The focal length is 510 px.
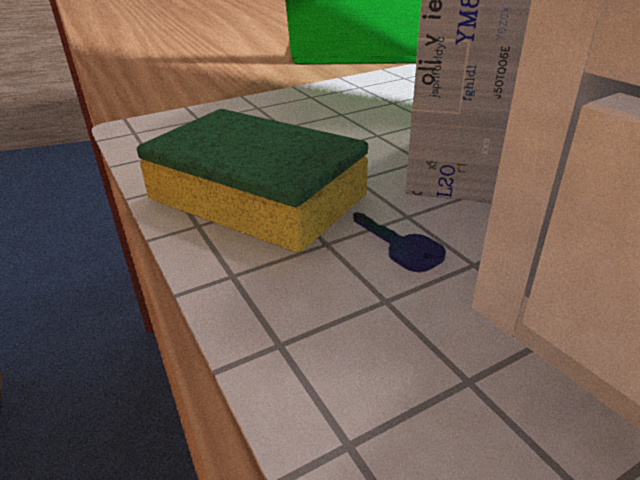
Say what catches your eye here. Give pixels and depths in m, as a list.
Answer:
- sponge (257, 175): 0.195 m

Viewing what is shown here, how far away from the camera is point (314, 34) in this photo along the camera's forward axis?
40.4cm

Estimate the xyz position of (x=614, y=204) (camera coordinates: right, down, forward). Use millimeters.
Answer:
(61, -7, 104)

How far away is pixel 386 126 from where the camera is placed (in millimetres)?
305

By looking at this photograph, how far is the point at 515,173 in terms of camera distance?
5.41 inches

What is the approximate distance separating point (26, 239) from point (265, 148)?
1.832m

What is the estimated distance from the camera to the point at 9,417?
1.147 m

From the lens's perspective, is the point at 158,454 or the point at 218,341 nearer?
the point at 218,341

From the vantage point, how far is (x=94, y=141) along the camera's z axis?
105.3 cm

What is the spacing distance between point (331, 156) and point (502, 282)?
8.7cm

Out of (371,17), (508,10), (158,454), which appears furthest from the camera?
(158,454)

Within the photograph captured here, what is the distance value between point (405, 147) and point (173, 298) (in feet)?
0.517

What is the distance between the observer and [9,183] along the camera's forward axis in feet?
6.919

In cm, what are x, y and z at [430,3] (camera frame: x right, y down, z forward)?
(4.1, -8.8, 18.9)

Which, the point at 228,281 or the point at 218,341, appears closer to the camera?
the point at 218,341

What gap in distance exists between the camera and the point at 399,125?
30.6 cm

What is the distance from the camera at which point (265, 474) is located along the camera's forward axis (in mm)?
123

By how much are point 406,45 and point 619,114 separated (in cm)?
34.1
